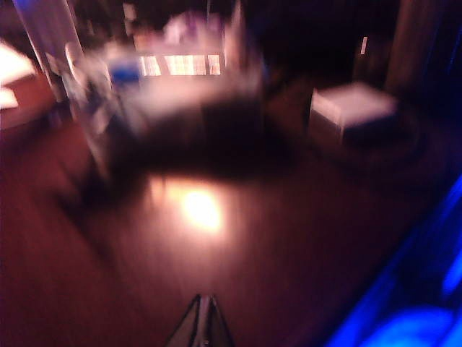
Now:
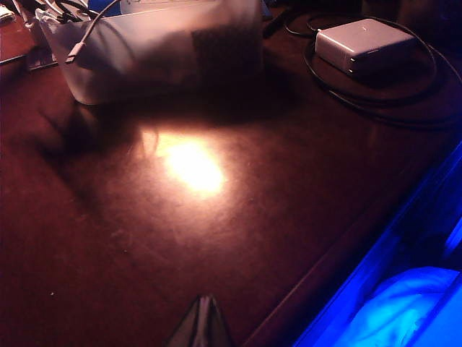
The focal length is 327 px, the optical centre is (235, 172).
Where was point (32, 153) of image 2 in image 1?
[51, 205]
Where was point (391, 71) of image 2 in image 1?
[379, 134]
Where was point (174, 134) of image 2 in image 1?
[181, 189]
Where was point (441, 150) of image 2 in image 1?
[424, 209]
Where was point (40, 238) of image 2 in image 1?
[56, 286]
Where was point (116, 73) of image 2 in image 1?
[132, 137]
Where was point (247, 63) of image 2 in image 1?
[249, 125]
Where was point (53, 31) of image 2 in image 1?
[79, 100]
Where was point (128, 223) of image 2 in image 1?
[137, 273]
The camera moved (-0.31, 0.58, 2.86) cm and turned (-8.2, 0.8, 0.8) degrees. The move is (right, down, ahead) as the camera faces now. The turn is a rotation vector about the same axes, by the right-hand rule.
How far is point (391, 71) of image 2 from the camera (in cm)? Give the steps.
Same point in image 1: (379, 134)
Lens distortion: small
Without the rotation = (379, 134) rotated by (8.2, -0.8, -0.8) degrees = (377, 84)
Shift in x = 377 − 391 = -14 px
Pixels from centre = 377 − 235 = 142 px
Depth = (focal length × move right − pixels from centre × move ahead) / shift = (327 × (-0.31) − 142 × 2.86) / (-14) = (-101.37 − 406.12) / (-14) = -507.49 / (-14) = 36.2 cm
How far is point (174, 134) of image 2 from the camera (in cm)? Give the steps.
Same point in image 1: (181, 189)
Lens distortion: small
Without the rotation = (181, 189) rotated by (8.2, -0.8, -0.8) degrees = (176, 143)
Shift in y = 143 − 134 = 9 px, too small to triangulate
Estimated depth ≈ 30.6 cm
